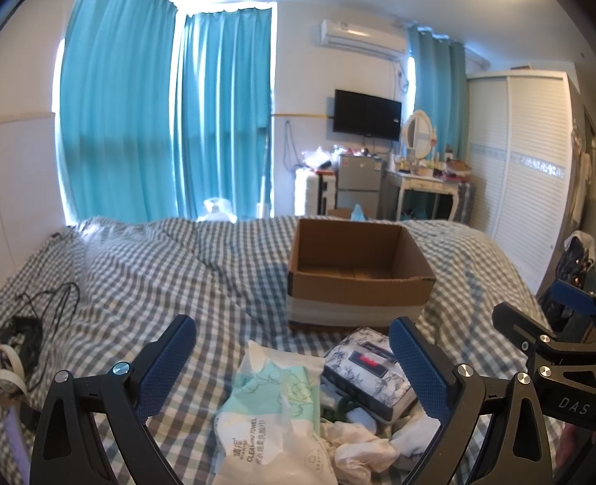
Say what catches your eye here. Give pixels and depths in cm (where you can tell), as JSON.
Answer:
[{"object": "tape roll", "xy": [6, 366]}, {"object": "empty cardboard box", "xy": [359, 275]}, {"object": "floral tissue pack", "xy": [365, 369], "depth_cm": 21.8}]

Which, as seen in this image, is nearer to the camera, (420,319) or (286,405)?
(286,405)

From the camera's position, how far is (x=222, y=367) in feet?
0.832

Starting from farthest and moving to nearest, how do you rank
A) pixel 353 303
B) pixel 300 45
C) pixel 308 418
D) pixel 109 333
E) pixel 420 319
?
pixel 300 45, pixel 420 319, pixel 353 303, pixel 109 333, pixel 308 418

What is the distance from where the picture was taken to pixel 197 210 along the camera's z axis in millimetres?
2225

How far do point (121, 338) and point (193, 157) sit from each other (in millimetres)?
2186

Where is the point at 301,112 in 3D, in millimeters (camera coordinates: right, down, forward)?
(43, -1187, 1986)

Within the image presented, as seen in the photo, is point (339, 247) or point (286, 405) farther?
point (339, 247)

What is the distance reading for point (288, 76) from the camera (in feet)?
6.008

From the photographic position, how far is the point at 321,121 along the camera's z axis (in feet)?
6.657

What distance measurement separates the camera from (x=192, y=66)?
1677 mm

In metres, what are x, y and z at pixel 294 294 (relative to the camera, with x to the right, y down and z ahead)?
(-0.005, 0.069, 0.317)

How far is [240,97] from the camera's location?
190.7 cm

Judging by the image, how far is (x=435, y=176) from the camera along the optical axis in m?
2.025

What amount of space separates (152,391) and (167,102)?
220.7cm

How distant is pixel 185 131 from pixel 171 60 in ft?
2.422

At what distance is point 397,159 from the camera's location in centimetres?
207.2

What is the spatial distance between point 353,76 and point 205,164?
1.644 m
